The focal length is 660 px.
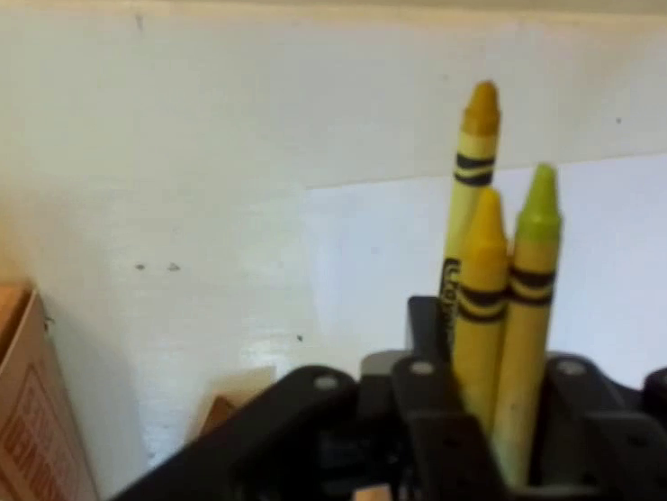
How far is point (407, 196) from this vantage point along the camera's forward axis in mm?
180

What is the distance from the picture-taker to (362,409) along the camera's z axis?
120 millimetres

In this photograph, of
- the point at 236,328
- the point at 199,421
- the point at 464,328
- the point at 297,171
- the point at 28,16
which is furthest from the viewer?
the point at 199,421

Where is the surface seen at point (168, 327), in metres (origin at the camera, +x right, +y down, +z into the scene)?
(-0.050, 0.023, 0.200)

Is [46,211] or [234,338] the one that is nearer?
[46,211]

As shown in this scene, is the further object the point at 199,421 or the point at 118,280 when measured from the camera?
the point at 199,421

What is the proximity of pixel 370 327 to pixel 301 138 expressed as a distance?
6.8 cm

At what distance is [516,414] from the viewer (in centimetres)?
12.4

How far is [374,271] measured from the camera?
194mm

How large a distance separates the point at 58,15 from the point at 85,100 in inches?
0.77

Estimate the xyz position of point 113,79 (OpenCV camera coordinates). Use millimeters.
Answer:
(-51, -40, 156)

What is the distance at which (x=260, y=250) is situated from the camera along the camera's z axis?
7.35 inches

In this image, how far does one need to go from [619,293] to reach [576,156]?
54mm

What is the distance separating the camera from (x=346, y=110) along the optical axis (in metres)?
0.164

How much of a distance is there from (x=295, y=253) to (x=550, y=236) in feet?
0.307

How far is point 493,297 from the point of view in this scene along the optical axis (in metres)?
0.114

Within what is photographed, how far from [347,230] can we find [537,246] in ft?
0.273

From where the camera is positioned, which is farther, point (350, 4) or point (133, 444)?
point (133, 444)

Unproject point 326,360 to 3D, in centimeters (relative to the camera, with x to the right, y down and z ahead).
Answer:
(-0.2, 3.6, 21.3)

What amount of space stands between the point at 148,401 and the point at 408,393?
0.417 ft

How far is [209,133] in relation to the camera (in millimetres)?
165

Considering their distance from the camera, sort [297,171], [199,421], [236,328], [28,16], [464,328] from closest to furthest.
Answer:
[464,328]
[28,16]
[297,171]
[236,328]
[199,421]

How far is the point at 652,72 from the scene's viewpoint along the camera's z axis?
0.165 metres
